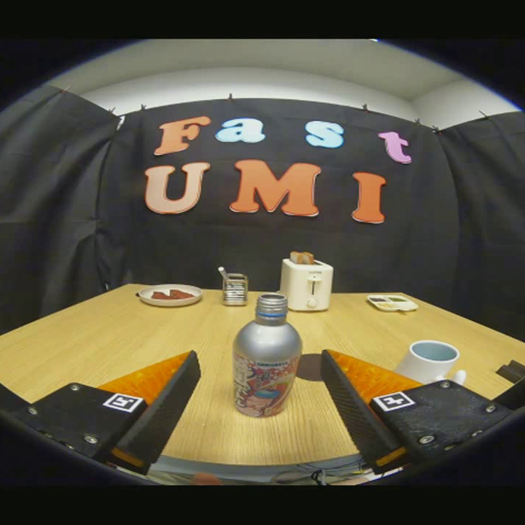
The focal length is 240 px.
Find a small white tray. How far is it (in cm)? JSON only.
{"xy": [392, 302], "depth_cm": 65.5}
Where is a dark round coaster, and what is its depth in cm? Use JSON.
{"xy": [313, 367], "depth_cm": 32.6}
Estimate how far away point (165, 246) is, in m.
0.860
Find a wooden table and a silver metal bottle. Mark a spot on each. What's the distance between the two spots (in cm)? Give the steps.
Wooden table: at (95, 343), depth ~ 35.0 cm
Silver metal bottle: at (267, 357), depth ~ 18.8 cm
Offset in the image plane ~ 31.0 cm
Depth offset = 35.0 - 18.8 = 16.2 cm
Straight-line distance = sqrt(offset in the image plane**2 + depth offset**2) = sqrt(31.0**2 + 16.2**2) = 35.0 cm
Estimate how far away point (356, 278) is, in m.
0.814
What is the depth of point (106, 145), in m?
0.783
